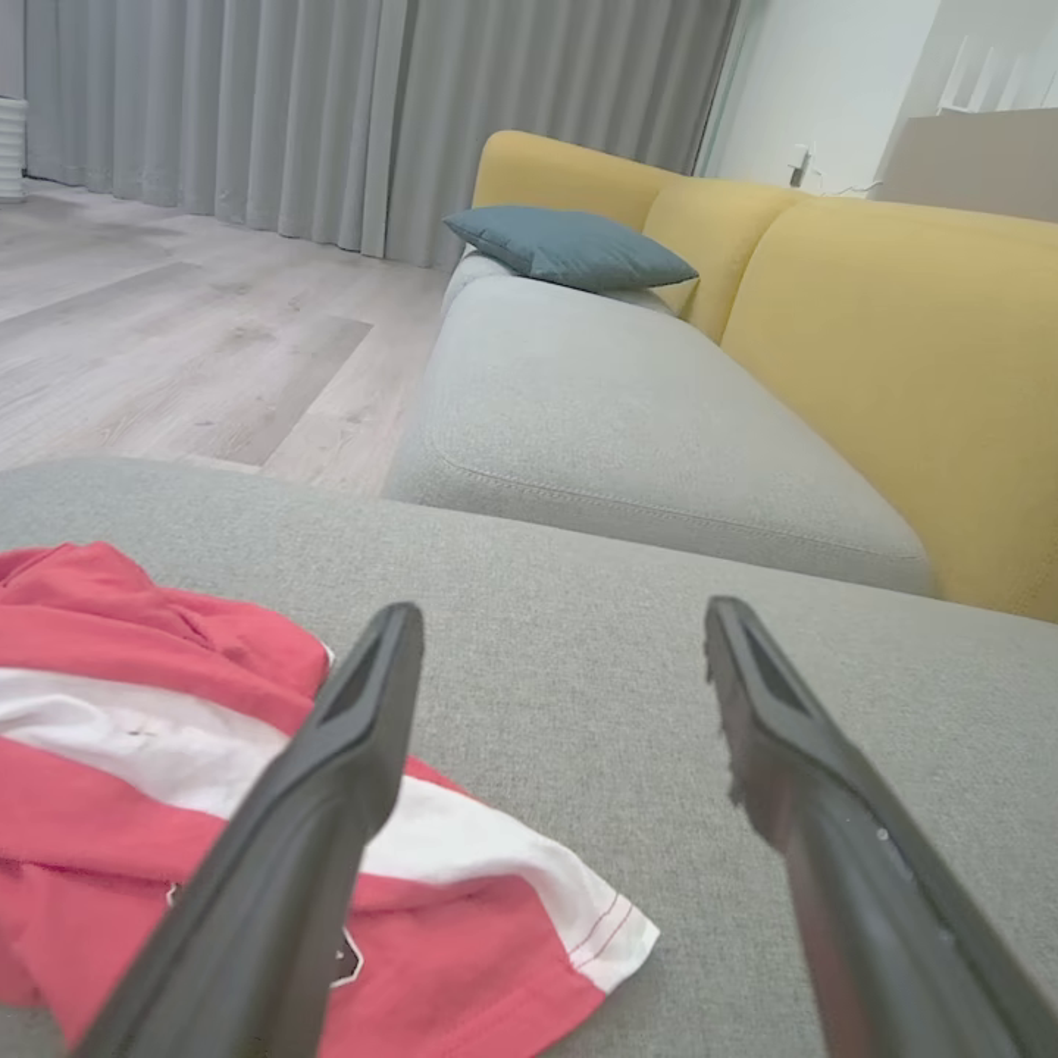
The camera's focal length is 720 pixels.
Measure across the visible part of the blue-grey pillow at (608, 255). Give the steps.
Actual span: about 64.6 cm
Endpoints: (446, 221), (697, 275)
Span in the image = sqrt((697 - 446)^2 + (275 - 221)^2) = 257 px
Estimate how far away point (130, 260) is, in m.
2.32
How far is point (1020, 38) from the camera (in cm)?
155.8
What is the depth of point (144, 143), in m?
3.21
